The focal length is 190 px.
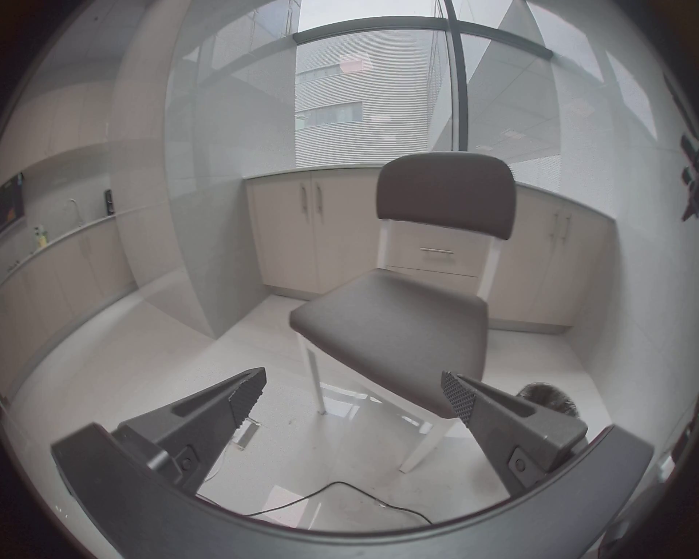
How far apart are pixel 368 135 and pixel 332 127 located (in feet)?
0.90

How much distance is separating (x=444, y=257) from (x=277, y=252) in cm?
89.1

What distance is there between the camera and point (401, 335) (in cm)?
31.8

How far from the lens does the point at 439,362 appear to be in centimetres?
26.1

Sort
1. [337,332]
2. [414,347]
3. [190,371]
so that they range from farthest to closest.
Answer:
[190,371]
[337,332]
[414,347]

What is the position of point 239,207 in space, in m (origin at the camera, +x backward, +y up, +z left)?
(-0.907, 0.393, 0.601)

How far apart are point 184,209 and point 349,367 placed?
2.884 ft

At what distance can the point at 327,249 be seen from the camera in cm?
96.0

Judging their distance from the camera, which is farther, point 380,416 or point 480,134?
point 480,134

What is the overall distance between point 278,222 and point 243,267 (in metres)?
0.34

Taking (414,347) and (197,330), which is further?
(197,330)

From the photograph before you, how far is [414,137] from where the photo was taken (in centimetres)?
100.5

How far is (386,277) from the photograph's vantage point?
1.788 ft

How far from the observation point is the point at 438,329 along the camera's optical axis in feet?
1.09

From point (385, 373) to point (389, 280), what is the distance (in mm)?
311

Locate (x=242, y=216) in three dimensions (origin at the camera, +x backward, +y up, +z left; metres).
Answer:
(-0.938, 0.354, 0.596)

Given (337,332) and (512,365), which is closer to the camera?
(337,332)

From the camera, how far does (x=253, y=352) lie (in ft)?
2.69

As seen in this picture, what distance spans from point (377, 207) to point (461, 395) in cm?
57.1

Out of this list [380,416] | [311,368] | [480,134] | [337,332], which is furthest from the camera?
[480,134]

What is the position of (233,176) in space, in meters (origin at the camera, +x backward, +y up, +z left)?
(-0.818, 0.542, 0.606)

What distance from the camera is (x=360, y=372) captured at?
272 millimetres

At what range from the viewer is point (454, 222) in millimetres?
440
